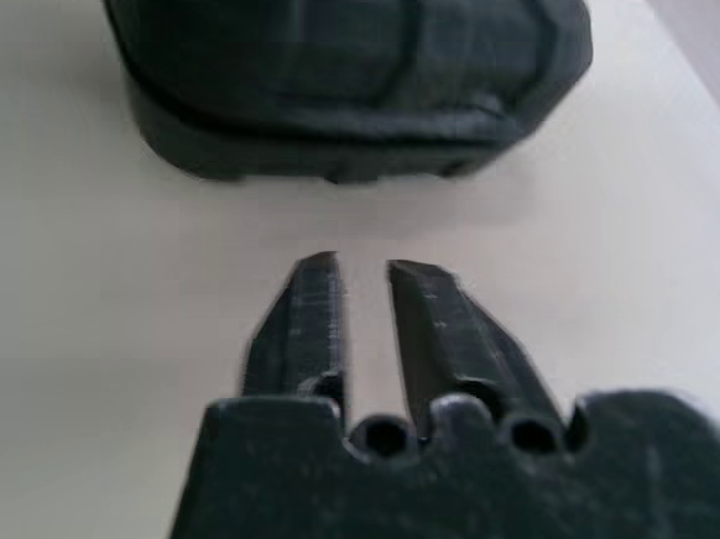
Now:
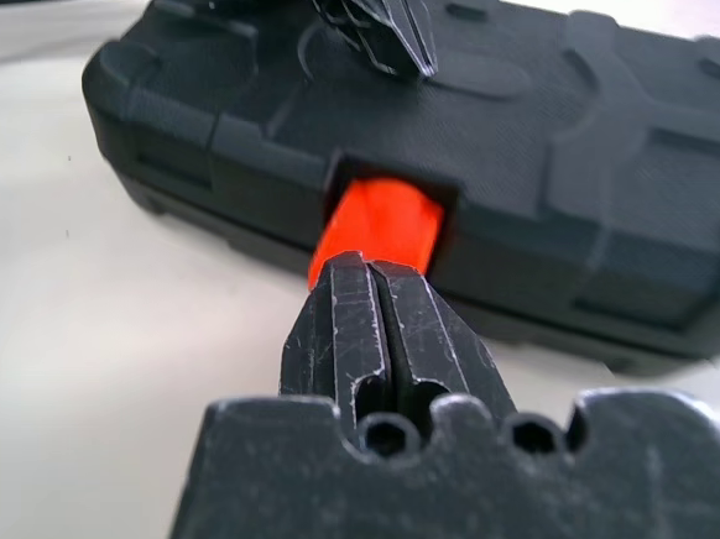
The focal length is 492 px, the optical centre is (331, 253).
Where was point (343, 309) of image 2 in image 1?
on the gripper
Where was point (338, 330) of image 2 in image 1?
on the gripper
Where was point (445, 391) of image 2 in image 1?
on the gripper
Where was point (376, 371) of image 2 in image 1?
on the gripper
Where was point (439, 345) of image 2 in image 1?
on the gripper
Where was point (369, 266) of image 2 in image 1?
on the gripper
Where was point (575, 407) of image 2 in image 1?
on the gripper
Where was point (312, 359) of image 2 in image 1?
on the gripper
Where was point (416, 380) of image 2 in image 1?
on the gripper
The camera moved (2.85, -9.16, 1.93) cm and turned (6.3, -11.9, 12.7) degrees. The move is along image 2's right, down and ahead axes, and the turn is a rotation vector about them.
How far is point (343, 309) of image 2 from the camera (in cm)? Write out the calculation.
Same point in image 1: it moves with the camera, so can't triangulate
Estimated depth ≈ 7.2 cm
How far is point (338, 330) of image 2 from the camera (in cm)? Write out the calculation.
Same point in image 1: it moves with the camera, so can't triangulate
Estimated depth ≈ 6.8 cm
